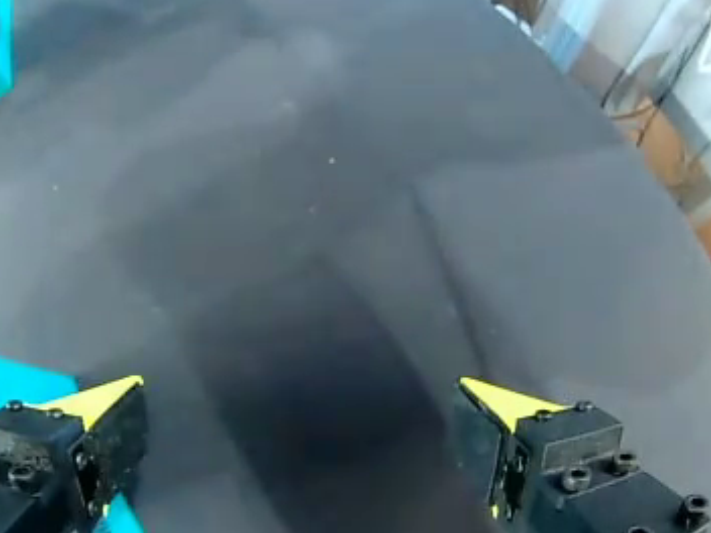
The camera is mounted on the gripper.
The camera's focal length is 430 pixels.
depth check: the surface at [398, 51] beyond the surface at [322, 243]?
Answer:
yep
Depth to the surface at [582, 212], please. (Unit: m) A rough figure will do. Reply in plain English.
Answer:
The depth at the surface at [582, 212] is 0.40 metres.
Let me know the depth of the surface at [538, 317]. (Unit: m) A rough figure will do. Reply in plain English.
Answer:
Along the camera's viewing axis, the surface at [538, 317] is 0.36 metres out.
